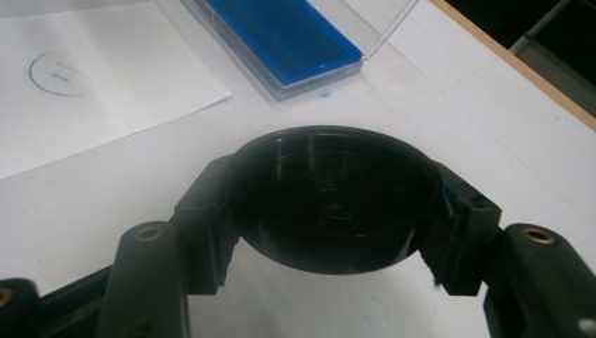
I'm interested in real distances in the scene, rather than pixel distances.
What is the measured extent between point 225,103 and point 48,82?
0.093 meters

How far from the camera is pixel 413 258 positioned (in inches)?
6.72

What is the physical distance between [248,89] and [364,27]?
164 millimetres

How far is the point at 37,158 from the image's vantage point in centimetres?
13.9

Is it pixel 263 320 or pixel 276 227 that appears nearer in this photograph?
pixel 276 227

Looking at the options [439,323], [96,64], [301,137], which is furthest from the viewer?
[96,64]

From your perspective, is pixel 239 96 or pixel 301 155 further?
pixel 239 96

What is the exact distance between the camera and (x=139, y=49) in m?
0.194

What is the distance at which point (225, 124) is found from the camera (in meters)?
0.183

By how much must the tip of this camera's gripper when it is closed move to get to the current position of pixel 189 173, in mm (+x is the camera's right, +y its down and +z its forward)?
(-65, -4, 46)

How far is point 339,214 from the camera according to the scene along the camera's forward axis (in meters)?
0.082

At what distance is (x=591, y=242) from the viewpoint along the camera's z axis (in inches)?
8.90

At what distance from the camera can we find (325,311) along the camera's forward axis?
0.140 m

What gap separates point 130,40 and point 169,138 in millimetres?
83

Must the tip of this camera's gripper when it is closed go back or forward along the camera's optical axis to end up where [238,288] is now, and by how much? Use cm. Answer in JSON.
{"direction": "forward", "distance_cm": 2.3}

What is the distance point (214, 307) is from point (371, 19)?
0.307 metres

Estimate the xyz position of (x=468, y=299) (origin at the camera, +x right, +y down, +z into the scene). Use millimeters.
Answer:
(95, 72, 168)

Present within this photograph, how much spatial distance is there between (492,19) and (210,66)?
1686 millimetres

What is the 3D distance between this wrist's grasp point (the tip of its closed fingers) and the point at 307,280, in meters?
0.058

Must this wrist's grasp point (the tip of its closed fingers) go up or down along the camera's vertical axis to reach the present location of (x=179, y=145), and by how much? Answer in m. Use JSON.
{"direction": "up", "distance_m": 0.019}

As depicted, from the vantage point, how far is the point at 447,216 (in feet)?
0.239

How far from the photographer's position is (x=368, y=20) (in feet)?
1.030

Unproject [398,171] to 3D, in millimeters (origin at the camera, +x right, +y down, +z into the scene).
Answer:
(28, 1, 84)

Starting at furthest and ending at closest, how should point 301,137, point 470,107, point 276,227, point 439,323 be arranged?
1. point 470,107
2. point 439,323
3. point 301,137
4. point 276,227

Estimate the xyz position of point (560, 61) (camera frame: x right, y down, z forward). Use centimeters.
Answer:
(113.7, -46.5, 131.4)

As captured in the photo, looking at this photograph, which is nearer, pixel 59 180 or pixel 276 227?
pixel 276 227

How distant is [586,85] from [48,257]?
5.962 feet
